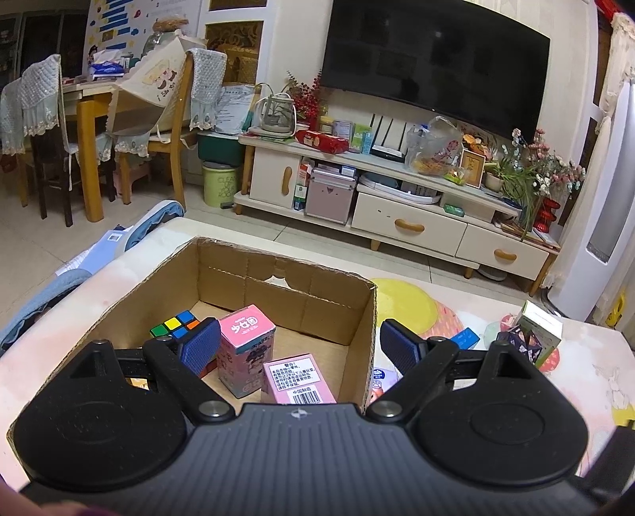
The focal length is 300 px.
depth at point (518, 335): 32 centimeters.
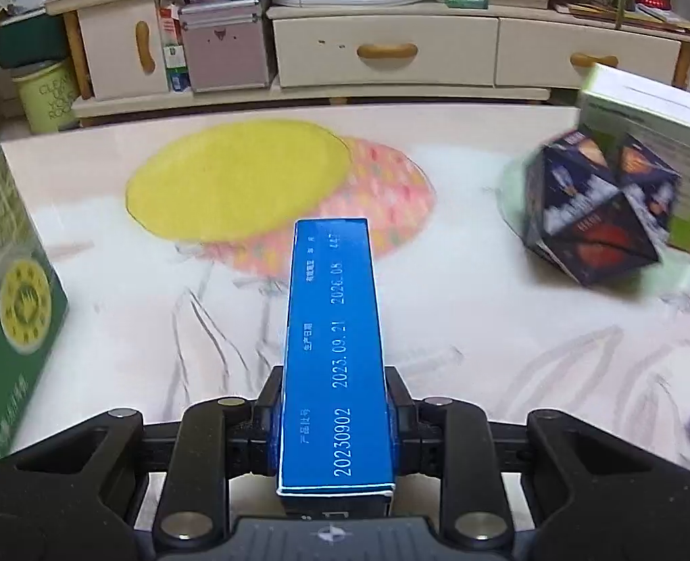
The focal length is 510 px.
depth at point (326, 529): 6 centimeters.
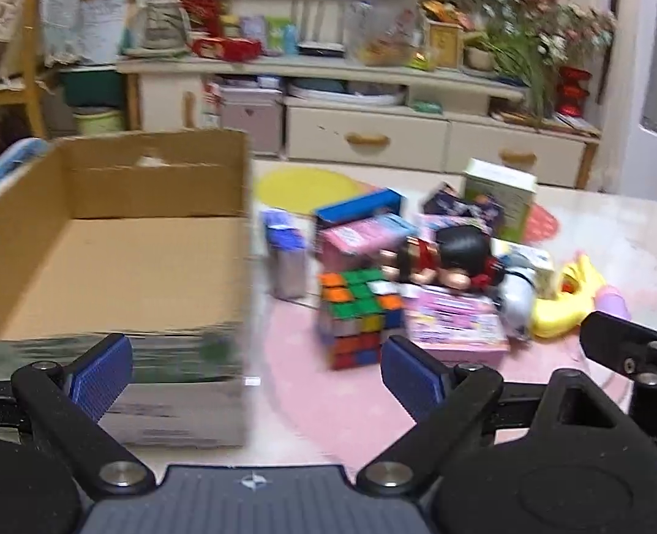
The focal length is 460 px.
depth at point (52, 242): 38 centimeters.
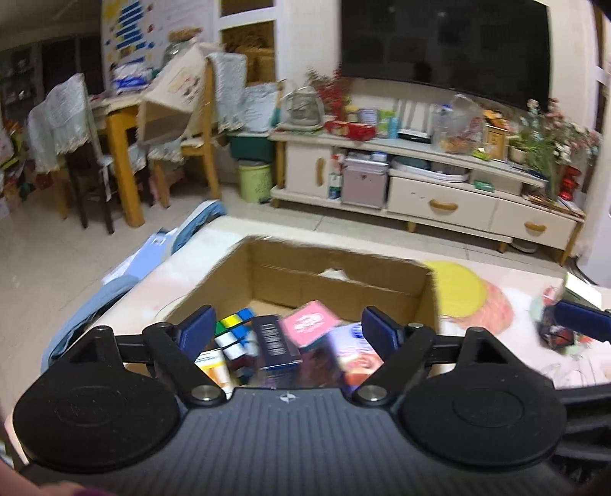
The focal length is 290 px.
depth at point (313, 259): 33 centimeters.
